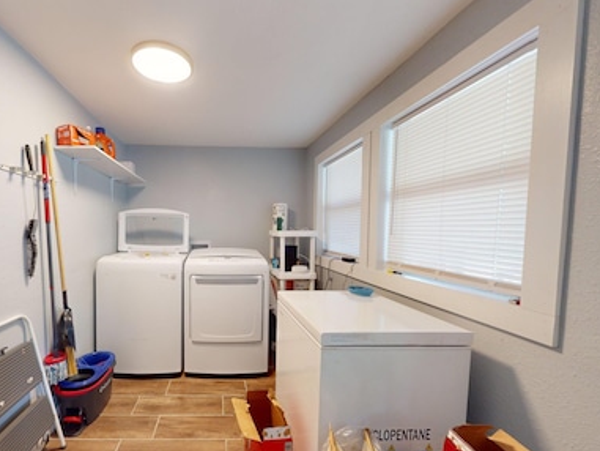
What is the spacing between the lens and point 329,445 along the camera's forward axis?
93 centimetres

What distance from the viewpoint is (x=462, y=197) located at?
5.02 feet

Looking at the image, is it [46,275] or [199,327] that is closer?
[46,275]

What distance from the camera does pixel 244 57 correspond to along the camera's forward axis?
5.02ft

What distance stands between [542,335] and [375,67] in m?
1.42

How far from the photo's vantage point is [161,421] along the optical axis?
152cm

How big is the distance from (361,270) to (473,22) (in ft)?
4.21

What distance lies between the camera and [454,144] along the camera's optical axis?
1.58 metres

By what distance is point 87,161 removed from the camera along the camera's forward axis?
1.75 meters

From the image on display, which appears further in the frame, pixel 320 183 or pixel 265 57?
pixel 320 183

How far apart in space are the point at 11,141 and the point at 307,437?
1.81 m

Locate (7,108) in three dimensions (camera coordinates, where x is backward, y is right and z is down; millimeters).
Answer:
(-1051, -1366, -556)

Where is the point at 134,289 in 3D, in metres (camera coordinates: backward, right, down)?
(-1.95, -1.31, 0.50)

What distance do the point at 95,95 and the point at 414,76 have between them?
1.87 m

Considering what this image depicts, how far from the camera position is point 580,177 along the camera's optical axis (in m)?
1.05

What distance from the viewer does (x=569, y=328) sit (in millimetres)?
1034

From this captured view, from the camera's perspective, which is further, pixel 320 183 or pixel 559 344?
pixel 320 183

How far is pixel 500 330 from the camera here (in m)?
1.21

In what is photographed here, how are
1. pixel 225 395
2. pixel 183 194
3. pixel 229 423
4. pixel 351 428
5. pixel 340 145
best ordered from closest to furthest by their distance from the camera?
pixel 351 428, pixel 229 423, pixel 225 395, pixel 340 145, pixel 183 194

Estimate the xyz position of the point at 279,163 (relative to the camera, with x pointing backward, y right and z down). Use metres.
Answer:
(-3.28, -0.33, -0.66)

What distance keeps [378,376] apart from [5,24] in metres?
2.07

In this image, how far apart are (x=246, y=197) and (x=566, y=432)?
105 inches

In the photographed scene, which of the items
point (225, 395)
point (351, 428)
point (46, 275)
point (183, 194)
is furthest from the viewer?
point (183, 194)
